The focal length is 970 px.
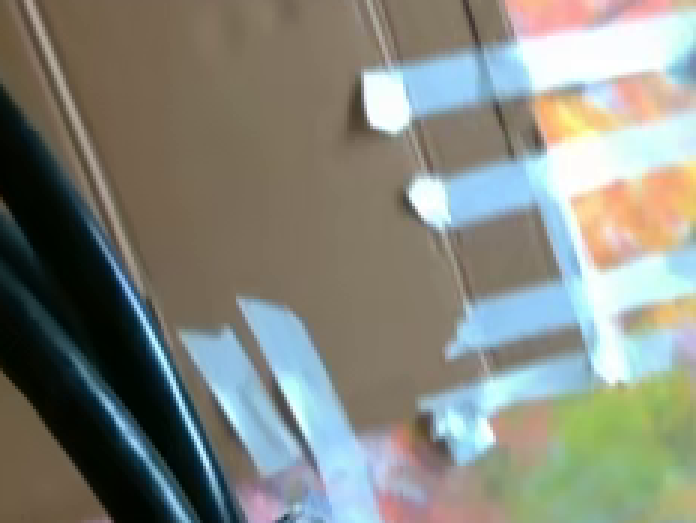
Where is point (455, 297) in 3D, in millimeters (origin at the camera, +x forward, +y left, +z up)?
(995, -106, -35)

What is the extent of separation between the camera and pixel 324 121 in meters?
0.936

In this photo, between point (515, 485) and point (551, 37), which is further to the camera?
point (515, 485)

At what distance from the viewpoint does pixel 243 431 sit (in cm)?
100.4

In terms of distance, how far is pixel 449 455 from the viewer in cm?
104.2

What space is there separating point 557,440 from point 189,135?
500 mm

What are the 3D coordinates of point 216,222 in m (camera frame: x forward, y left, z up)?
(0.947, 0.131, 0.039)

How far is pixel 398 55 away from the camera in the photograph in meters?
0.929

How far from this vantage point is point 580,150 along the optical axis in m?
0.975

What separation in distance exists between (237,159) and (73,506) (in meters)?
0.414

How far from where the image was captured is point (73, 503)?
1018mm

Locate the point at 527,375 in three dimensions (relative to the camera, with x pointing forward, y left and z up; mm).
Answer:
(1027, -182, -117)

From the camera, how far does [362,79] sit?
0.930 m

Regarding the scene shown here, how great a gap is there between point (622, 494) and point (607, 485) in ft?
0.067

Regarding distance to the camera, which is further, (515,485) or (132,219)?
(515,485)

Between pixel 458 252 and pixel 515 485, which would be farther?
pixel 515 485

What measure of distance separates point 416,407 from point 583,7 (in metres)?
0.430

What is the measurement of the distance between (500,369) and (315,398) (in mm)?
193

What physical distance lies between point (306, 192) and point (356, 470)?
30.3 centimetres

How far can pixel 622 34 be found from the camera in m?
0.952

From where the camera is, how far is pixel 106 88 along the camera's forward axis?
904mm
